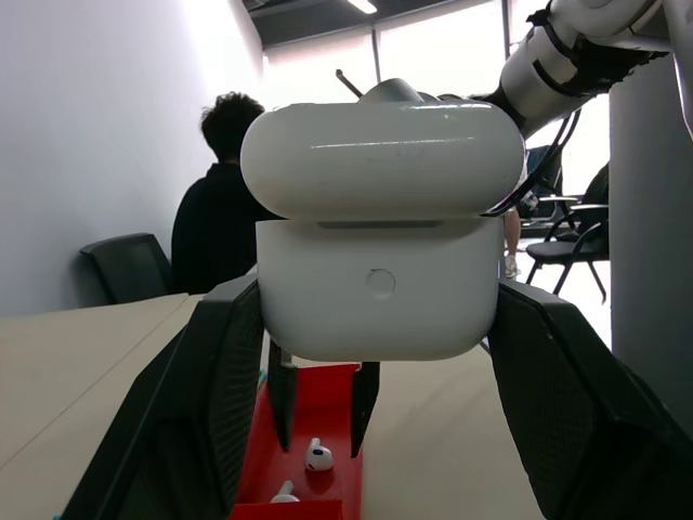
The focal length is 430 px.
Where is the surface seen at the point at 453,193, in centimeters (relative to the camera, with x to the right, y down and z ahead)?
(1.9, -1.2, 7.5)

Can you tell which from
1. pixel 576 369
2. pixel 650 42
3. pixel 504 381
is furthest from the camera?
pixel 650 42

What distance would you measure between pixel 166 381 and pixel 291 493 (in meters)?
0.25

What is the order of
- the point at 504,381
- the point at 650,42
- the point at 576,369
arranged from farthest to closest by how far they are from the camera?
the point at 650,42
the point at 504,381
the point at 576,369

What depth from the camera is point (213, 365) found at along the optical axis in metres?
0.07

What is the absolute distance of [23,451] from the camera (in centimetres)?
40.1

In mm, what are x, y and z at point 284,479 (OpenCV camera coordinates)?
(-42, 150, 293)

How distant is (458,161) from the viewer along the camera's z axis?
0.07 meters

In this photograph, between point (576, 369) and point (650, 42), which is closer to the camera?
point (576, 369)

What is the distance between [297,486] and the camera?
0.938 ft

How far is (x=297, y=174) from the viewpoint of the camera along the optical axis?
7.4 centimetres

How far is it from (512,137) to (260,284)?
2.25 inches

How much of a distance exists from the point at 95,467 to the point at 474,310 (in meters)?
0.07

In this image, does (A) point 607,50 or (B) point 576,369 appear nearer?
(B) point 576,369

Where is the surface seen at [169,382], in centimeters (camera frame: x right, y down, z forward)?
(-2.6, 1.8, 6.4)

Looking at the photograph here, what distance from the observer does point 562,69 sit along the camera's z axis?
300 millimetres

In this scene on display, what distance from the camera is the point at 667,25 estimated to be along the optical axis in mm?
246

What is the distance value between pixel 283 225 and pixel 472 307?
0.04m

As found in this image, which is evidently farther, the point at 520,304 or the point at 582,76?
the point at 582,76

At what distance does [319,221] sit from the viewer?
8.2cm

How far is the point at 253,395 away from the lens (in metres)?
0.08

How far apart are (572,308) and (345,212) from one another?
0.141ft
